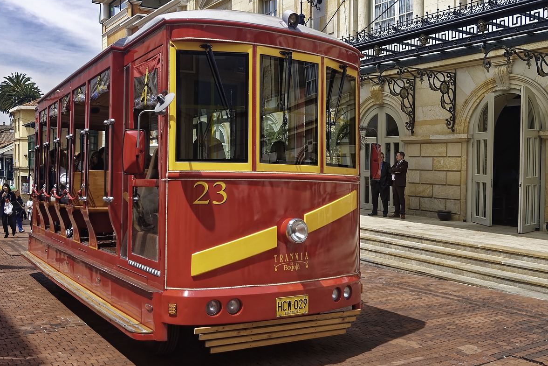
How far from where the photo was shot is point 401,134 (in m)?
17.2

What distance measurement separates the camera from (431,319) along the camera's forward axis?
766 cm

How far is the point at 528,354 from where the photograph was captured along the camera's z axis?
242 inches

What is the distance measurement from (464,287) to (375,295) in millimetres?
1732

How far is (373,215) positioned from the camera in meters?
17.3

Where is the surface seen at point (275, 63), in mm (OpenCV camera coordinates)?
(15, -1092, 5474)

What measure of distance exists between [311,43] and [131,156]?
79.0 inches

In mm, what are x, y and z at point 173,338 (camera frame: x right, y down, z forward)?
(-922, 1422, 5450)

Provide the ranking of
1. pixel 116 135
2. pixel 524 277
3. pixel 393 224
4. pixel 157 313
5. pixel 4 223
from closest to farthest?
1. pixel 157 313
2. pixel 116 135
3. pixel 524 277
4. pixel 393 224
5. pixel 4 223

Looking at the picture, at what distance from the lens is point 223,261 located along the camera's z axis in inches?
204

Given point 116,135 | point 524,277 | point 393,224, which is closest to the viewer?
point 116,135

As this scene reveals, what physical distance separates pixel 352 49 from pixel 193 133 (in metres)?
2.03

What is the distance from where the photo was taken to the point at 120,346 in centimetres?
634

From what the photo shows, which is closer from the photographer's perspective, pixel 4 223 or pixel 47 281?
pixel 47 281

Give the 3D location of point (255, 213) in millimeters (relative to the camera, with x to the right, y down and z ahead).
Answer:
(-164, 268, 5314)

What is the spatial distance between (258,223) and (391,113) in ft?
42.8

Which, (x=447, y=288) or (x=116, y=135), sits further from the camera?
(x=447, y=288)

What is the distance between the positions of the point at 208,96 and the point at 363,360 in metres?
2.97

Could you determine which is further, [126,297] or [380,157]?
[380,157]

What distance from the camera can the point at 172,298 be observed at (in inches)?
200

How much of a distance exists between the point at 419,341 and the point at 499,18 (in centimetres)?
902

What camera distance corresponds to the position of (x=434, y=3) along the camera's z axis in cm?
1578

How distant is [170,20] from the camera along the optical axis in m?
5.20
